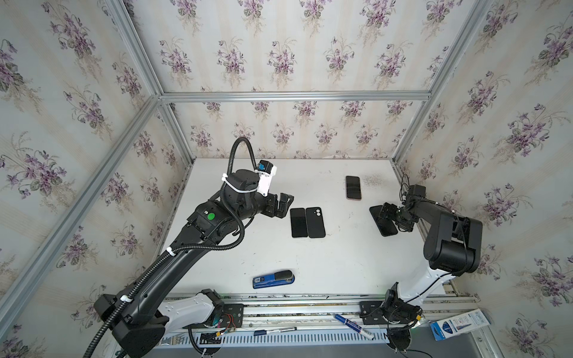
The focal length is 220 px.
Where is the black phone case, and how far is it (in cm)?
(316, 224), 97.9 cm
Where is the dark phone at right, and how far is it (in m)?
(352, 183), 1.140 m
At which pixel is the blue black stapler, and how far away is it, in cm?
(280, 277), 77.9 cm
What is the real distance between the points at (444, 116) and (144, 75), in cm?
125.1
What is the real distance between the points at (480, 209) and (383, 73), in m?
0.655
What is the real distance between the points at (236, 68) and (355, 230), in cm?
87.6
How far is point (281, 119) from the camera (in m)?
1.129
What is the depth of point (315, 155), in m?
1.271
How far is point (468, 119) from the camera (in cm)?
82.2
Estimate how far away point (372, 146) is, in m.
1.250
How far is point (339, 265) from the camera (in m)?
0.861
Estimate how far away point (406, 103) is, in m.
1.048
